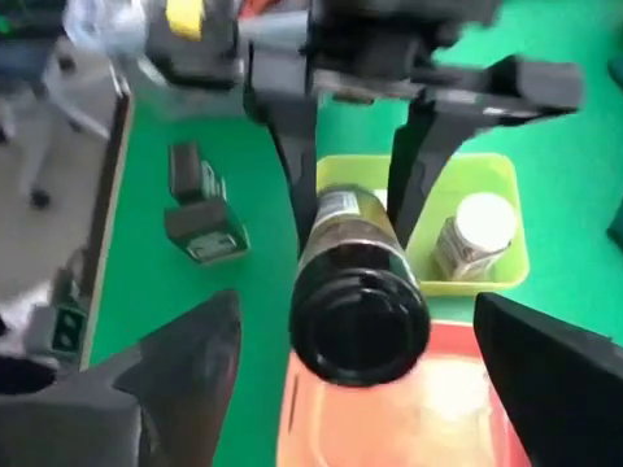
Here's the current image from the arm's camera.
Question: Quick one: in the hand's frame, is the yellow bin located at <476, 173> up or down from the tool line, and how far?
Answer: down by 33 millimeters

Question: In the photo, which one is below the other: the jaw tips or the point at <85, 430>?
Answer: the point at <85, 430>

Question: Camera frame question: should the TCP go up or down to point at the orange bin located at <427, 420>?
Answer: down

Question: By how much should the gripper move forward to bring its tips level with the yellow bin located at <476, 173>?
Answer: 319 millimeters

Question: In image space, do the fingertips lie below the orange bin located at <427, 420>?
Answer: no

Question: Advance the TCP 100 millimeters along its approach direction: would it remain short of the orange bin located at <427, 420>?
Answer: yes

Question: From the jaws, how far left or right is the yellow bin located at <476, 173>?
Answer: right by 146 millimeters

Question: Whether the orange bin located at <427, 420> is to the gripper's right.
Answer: yes

